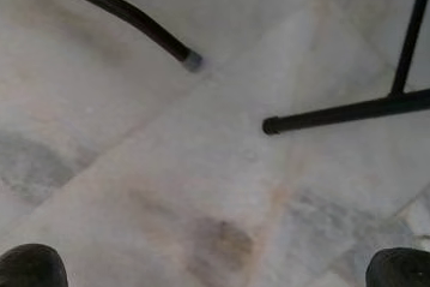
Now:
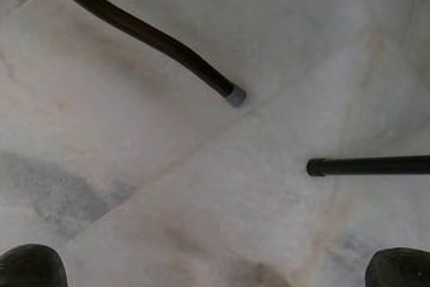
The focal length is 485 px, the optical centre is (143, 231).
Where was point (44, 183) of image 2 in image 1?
[10, 152]
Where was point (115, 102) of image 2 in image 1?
[76, 72]
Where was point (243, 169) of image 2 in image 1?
[203, 131]
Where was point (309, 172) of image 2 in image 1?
[265, 130]
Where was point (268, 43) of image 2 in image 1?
[222, 11]
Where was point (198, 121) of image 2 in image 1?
[157, 87]
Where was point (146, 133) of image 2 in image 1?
[108, 100]
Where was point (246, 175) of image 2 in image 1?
[205, 137]
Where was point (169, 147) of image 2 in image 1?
[130, 112]
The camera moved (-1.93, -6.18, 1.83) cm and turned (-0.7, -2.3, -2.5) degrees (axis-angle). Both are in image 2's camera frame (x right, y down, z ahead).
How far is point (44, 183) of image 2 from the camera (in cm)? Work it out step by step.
Same point in image 1: (10, 152)
Lens distortion: small
Corrected for the turn = (10, 152) rotated by (0.7, 2.3, 2.5) degrees = (34, 141)
Parallax in y = 141 - 183 = -42 px
Pixels from centre = 141 - 231 = -90 px
Depth = (focal length × move down - pixels from centre × move ahead) / parallax = (485 × (-6.18) - (-90) × 1.83) / (-42) = (-2997.3 - (-164.7)) / (-42) = -2832.6 / (-42) = 67.4 cm
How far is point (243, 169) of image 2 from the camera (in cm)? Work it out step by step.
Same point in image 1: (203, 131)
Lens distortion: small
Corrected for the turn = (203, 131) rotated by (0.7, 2.3, 2.5) degrees = (228, 127)
Parallax in y = 127 - 169 = -42 px
Pixels from centre = 127 - 231 = -104 px
Depth = (focal length × move down - pixels from centre × move ahead) / parallax = (485 × (-6.18) - (-104) × 1.83) / (-42) = (-2997.3 - (-190.32)) / (-42) = -2806.98 / (-42) = 66.8 cm
